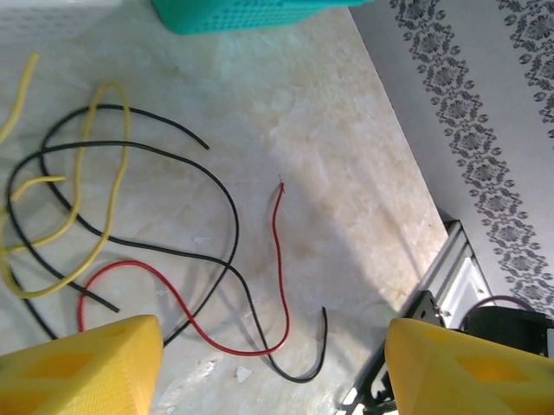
<question>With x growing to the right, is centre_x minus the white basket located at [28, 21]'s x greater than zero?</question>
<answer>Yes.</answer>
<question>If you kept only the pixel columns with index below width / 2, would the part of the white basket located at [28, 21] still be visible?</question>
<answer>Yes.</answer>
